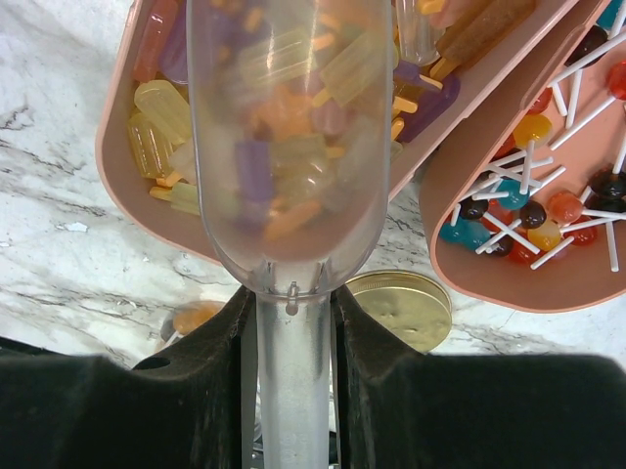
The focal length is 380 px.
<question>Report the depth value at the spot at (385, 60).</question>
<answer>10.4 centimeters</answer>
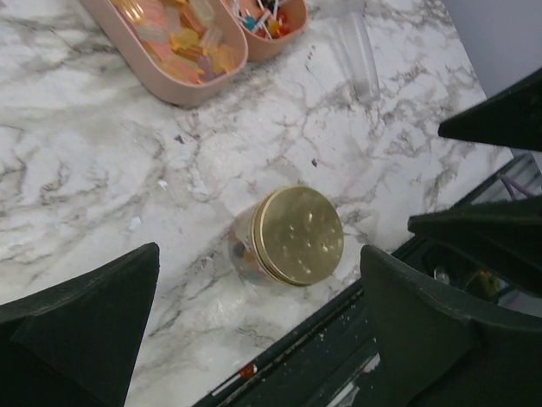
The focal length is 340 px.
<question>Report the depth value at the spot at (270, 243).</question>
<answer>26.0 centimeters</answer>
